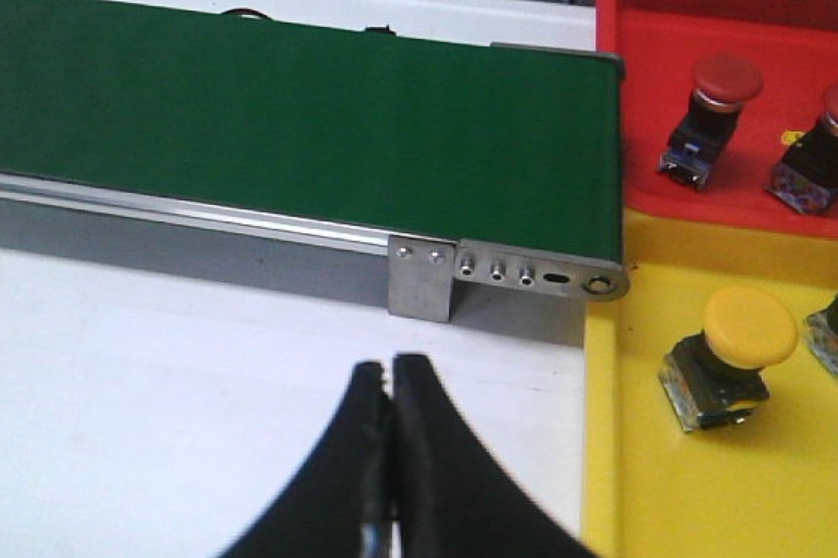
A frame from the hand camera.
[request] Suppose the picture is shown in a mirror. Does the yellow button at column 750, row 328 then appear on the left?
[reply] yes
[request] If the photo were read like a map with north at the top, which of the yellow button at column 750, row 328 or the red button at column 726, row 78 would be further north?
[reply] the red button
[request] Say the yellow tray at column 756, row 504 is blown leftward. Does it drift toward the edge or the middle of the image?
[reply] the middle
